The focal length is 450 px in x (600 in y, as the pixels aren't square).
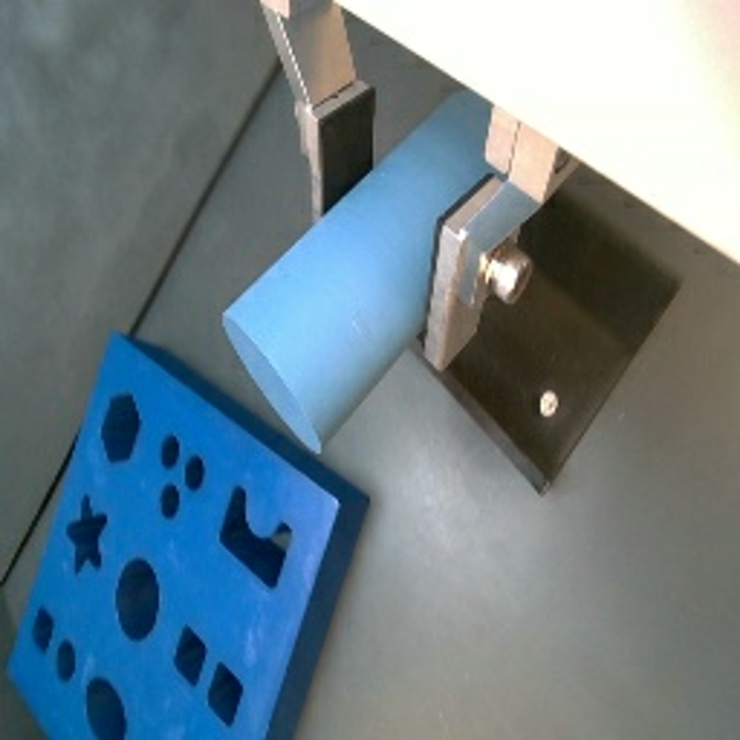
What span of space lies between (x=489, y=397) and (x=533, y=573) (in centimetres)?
8.3

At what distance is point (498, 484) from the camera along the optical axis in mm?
283

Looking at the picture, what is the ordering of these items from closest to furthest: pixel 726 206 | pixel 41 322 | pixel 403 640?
pixel 726 206
pixel 403 640
pixel 41 322

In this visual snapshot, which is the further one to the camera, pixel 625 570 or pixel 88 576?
pixel 88 576

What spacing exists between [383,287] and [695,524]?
0.721 ft

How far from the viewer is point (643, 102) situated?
0.061 meters

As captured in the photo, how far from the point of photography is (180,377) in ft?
1.117

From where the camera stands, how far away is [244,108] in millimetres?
387

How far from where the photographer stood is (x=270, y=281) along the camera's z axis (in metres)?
0.131

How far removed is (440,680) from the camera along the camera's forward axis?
11.14 inches

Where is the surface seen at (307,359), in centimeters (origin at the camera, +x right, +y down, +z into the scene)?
(-1.4, -0.3, 12.1)

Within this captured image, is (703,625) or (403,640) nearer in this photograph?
(703,625)

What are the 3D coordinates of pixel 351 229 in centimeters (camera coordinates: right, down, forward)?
(-0.3, -3.2, 13.5)

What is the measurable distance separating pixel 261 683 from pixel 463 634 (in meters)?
0.127

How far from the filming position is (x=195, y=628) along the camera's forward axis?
0.300 metres

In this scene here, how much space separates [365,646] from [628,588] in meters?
0.163

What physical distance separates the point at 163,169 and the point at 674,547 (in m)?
0.420

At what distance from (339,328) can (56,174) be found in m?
0.361

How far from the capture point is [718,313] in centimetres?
24.7

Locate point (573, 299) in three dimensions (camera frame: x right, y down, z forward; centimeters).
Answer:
(12.7, -3.3, 27.0)

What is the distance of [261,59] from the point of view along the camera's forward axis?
0.379m

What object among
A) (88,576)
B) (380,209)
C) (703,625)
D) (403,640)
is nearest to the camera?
(380,209)

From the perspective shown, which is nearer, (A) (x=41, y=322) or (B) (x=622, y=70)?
(B) (x=622, y=70)
